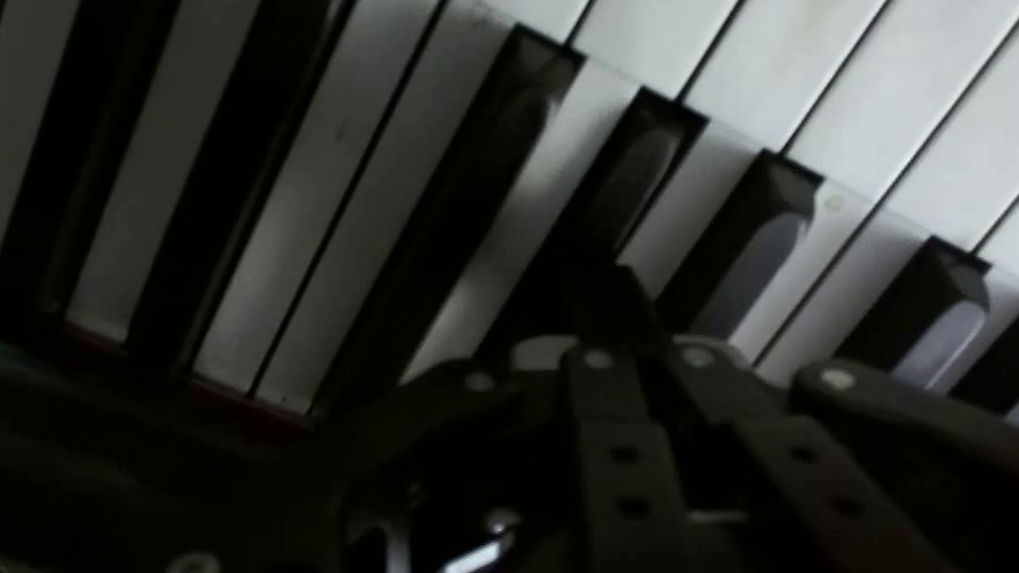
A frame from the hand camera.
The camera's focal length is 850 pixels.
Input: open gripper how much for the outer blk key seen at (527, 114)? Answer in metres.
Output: 0.015 metres
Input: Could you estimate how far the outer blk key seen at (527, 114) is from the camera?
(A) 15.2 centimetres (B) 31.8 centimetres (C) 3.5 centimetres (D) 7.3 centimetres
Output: A
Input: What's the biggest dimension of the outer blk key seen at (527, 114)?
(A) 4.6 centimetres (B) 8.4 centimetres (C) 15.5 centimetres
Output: B
